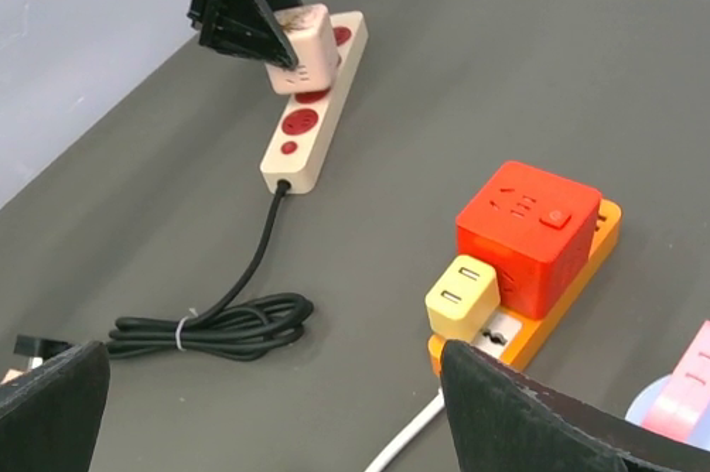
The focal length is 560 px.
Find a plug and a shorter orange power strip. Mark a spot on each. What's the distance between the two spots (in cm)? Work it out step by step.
Plug: pixel (463, 300), depth ≈ 30.9 cm
Shorter orange power strip: pixel (512, 337), depth ≈ 33.3 cm
Offset in the image plane ≈ 4.4 cm
Depth offset = 33.3 − 30.9 = 2.4 cm
Straight-line distance = √(offset in the image plane² + depth offset²) = √(4.4² + 2.4²) = 5.0 cm
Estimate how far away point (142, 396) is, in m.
0.435
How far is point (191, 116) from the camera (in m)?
0.646
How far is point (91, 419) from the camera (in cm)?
13.5
